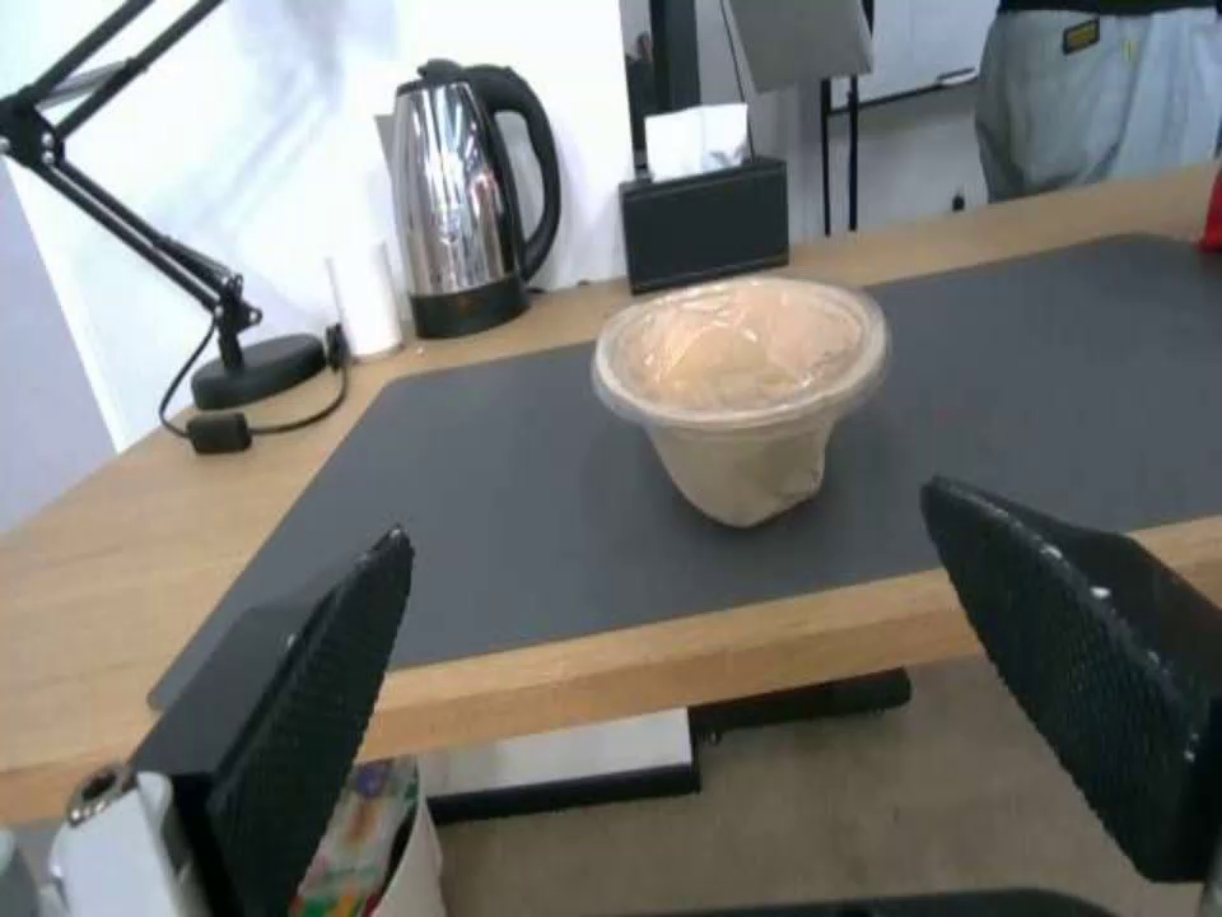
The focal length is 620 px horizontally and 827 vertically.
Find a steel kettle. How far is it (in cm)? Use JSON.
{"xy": [469, 256], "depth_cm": 71.3}
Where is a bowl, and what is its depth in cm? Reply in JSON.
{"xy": [740, 373], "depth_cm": 38.5}
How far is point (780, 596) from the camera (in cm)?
24.9
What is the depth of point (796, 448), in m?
0.27
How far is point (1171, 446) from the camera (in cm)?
28.7
